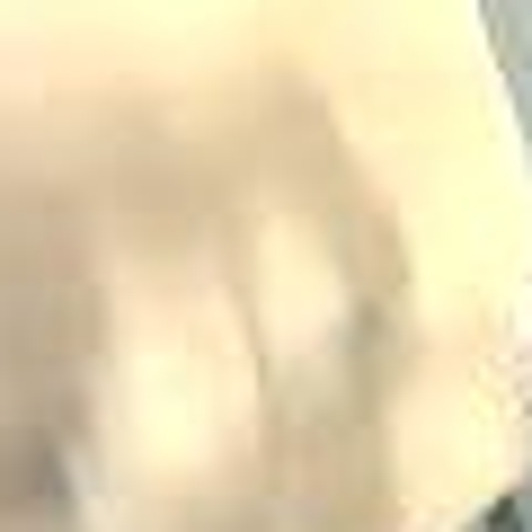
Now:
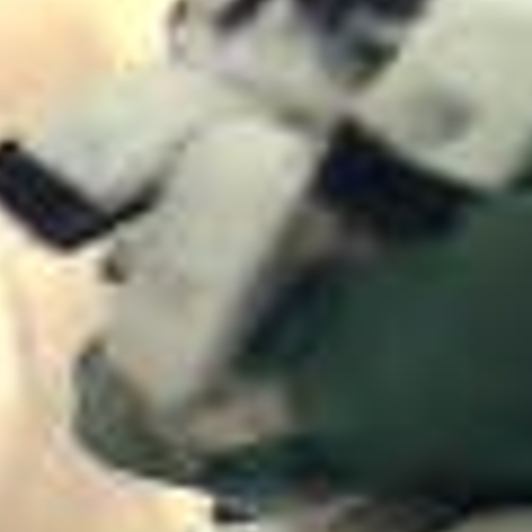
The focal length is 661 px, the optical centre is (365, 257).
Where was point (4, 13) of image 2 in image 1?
[204, 67]
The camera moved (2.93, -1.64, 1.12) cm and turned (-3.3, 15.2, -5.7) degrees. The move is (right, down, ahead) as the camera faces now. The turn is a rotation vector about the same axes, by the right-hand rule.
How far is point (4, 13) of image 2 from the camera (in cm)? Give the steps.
In image 1: (204, 67)
Lens distortion: too large to triangulate
Depth by eye: about 44.7 cm
